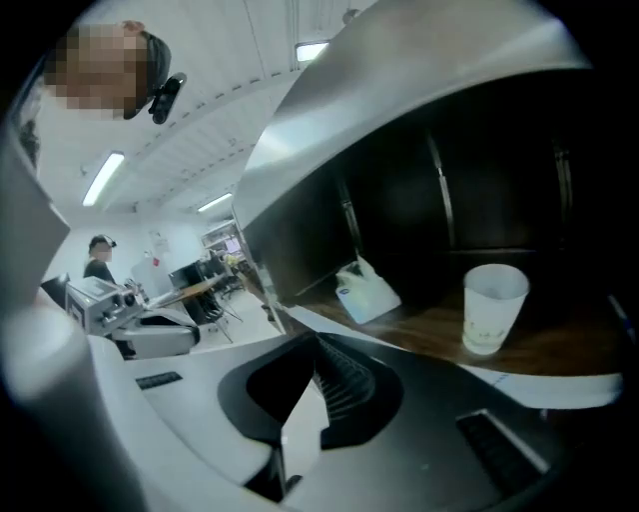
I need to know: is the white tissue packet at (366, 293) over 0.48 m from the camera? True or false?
False.
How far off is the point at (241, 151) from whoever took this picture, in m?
2.448 m.
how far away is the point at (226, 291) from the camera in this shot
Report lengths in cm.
319.1 cm.
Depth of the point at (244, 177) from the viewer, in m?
0.208 m.
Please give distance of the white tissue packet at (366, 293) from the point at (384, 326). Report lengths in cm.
6.1 cm.
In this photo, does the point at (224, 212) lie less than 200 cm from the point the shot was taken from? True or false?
False.
